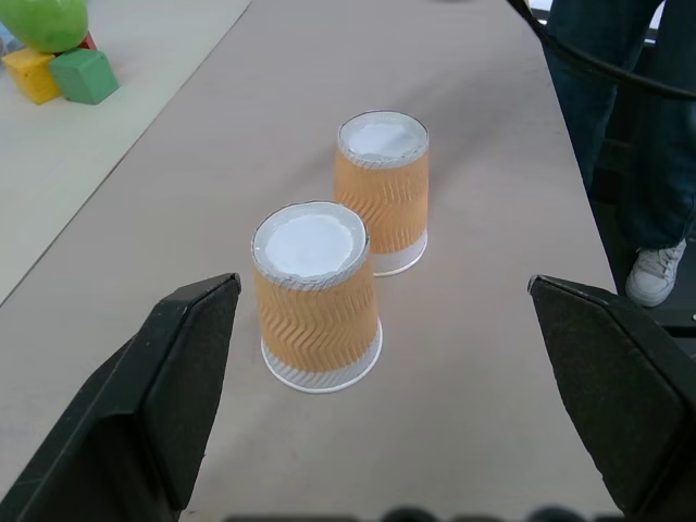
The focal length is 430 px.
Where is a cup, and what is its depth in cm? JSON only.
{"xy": [310, 247], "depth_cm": 19.4}
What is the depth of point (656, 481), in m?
0.063
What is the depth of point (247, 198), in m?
0.337
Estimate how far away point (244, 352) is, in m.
0.251
